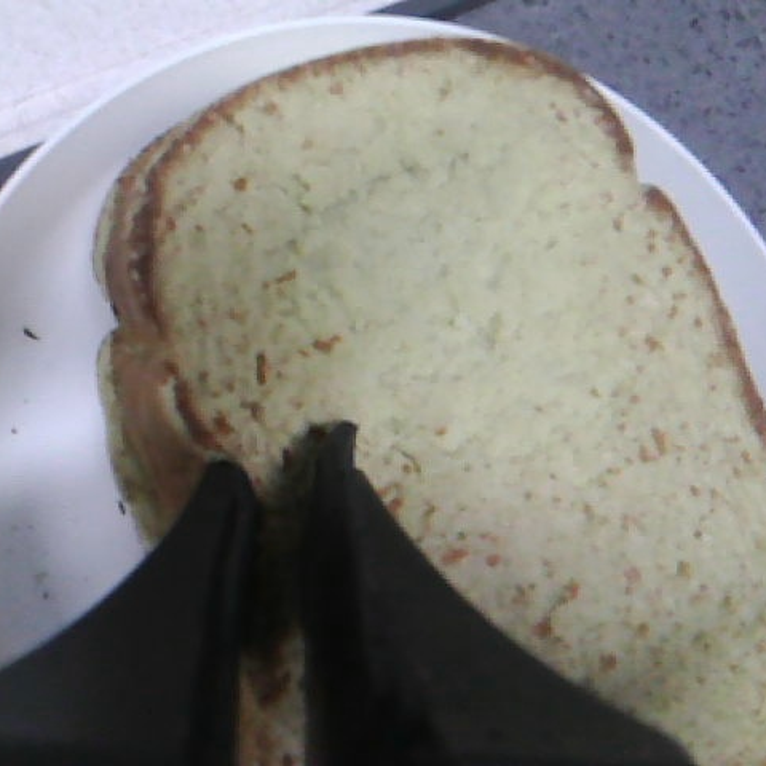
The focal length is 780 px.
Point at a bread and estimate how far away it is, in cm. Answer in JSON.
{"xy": [407, 240], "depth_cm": 12.9}
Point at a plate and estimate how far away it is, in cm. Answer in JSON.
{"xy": [13, 538], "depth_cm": 14.2}
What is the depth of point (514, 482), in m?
0.129
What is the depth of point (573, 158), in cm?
13.7
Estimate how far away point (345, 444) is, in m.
0.123
